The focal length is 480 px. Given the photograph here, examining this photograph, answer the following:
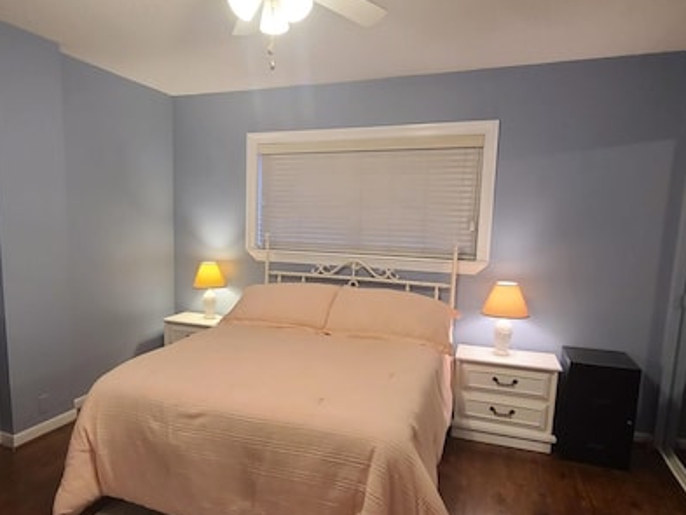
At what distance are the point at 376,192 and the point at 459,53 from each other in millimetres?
1052

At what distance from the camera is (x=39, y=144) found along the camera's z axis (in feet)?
8.84

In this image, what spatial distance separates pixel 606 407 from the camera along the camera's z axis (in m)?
2.96

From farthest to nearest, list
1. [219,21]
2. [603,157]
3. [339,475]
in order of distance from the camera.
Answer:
[603,157] > [219,21] > [339,475]

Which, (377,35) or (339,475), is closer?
(339,475)

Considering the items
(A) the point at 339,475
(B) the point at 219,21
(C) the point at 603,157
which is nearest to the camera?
(A) the point at 339,475

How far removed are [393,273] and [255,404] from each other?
1982 mm

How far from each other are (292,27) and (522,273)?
2141 mm

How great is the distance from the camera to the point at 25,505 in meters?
2.08

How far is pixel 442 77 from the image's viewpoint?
11.4ft

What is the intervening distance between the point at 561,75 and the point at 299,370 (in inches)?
99.1

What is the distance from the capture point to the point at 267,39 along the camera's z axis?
2.80 m

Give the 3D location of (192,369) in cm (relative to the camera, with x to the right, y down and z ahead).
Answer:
(-71, 53, 218)

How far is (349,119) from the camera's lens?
3.67 meters

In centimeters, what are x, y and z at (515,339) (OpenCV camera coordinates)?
(115, 57, 346)

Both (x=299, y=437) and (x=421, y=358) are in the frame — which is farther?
(x=421, y=358)

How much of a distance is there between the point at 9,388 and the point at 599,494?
330 centimetres

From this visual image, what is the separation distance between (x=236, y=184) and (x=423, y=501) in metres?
2.92

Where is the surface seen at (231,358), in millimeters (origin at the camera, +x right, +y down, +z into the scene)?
(-578, 519, 2389)

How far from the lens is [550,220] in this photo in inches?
133

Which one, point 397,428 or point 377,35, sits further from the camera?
point 377,35

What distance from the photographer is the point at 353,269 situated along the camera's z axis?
3.70m

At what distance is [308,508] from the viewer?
1729mm
